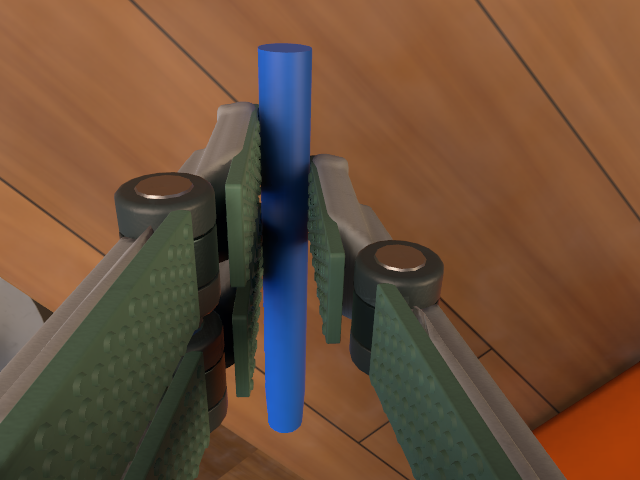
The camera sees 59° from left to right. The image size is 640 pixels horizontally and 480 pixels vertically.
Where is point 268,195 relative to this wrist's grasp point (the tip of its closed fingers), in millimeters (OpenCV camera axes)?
(-6, -8, 6)

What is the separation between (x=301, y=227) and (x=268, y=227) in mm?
11

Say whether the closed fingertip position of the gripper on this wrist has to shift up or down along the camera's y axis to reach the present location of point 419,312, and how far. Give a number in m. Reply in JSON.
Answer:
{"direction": "down", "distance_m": 0.021}

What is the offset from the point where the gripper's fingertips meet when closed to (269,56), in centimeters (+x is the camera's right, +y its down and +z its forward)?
(-0.4, -4.5, -1.4)

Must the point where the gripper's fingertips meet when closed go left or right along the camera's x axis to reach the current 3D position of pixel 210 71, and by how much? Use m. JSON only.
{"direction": "left", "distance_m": 0.035}

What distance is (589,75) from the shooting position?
249 millimetres

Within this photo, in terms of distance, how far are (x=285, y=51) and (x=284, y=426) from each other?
0.144 meters

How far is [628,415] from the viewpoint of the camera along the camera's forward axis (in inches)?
12.00

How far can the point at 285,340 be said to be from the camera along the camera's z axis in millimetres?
206

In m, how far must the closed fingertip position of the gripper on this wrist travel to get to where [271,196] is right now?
0.010

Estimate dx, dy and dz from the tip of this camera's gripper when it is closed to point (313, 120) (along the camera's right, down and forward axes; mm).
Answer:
(8, -46, 75)

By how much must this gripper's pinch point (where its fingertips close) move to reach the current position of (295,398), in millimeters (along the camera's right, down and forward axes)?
(1, 68, 46)

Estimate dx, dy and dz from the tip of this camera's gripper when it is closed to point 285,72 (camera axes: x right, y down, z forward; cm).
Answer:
(0.1, -4.1, -1.3)

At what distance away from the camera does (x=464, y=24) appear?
236mm

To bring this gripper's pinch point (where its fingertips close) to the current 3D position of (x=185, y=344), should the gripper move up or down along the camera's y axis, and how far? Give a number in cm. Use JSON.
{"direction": "down", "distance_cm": 2.7}

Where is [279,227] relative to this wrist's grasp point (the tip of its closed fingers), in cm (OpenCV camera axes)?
(-0.2, 0.2, 1.0)

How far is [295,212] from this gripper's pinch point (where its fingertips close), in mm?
9

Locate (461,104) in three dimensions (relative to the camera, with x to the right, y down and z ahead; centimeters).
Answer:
(6.2, -6.0, 25.1)

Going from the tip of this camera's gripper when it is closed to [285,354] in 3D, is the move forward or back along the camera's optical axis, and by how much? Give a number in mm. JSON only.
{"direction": "forward", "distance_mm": 34}
